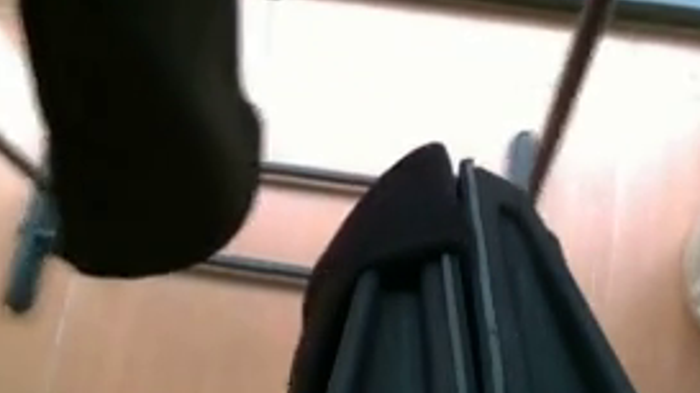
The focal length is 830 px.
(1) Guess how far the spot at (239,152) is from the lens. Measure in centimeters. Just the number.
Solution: 62.2
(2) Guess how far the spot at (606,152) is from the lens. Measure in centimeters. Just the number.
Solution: 136.1
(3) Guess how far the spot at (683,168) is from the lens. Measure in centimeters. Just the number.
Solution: 134.1
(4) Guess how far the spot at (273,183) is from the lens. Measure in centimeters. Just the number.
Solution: 139.3
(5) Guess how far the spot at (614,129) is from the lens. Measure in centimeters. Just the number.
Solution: 137.5
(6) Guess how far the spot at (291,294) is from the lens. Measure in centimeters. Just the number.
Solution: 132.0
